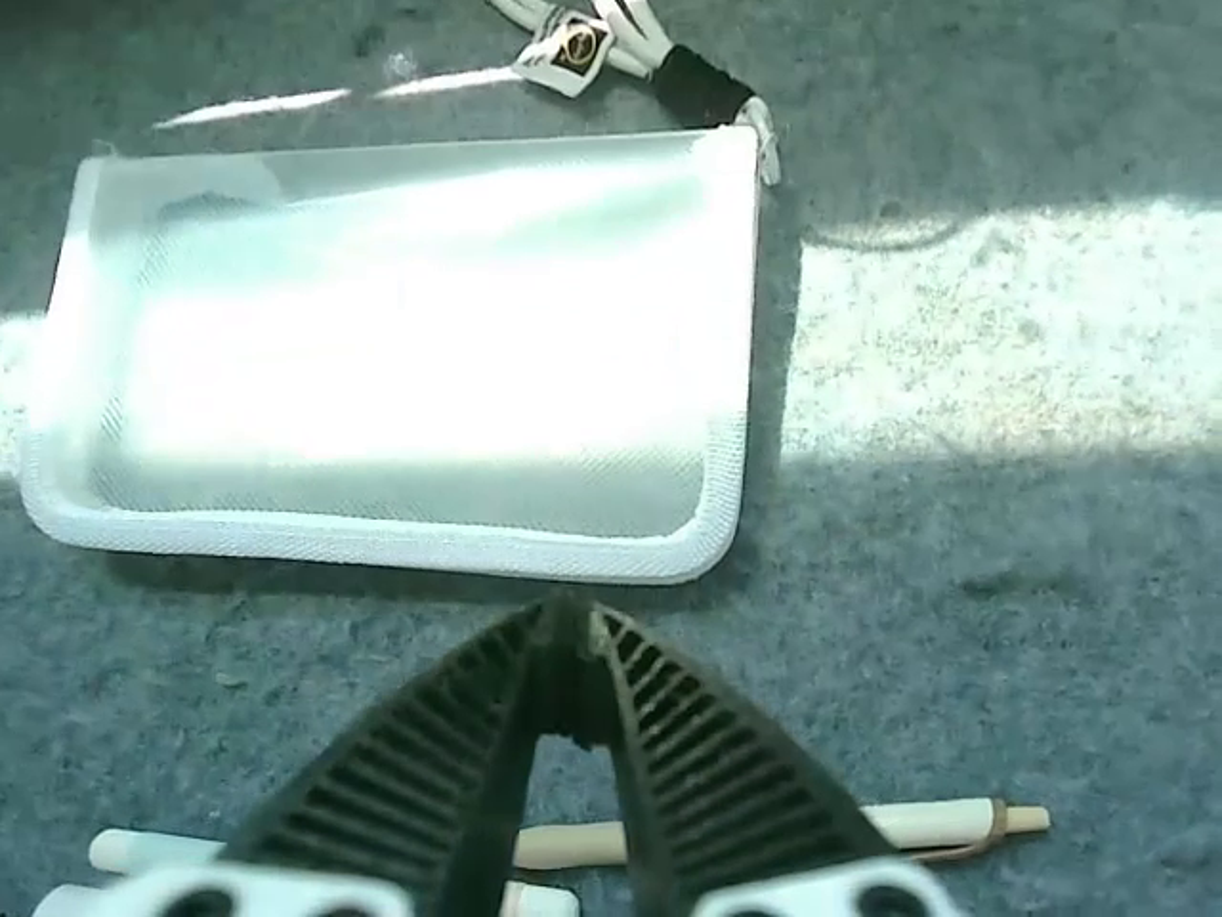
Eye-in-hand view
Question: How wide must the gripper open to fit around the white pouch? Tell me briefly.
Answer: Approximately 5.5 in.

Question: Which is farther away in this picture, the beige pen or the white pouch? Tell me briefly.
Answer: It would be the white pouch.

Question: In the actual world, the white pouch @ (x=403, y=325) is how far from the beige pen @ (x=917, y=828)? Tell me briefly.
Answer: Around 8.1 in.

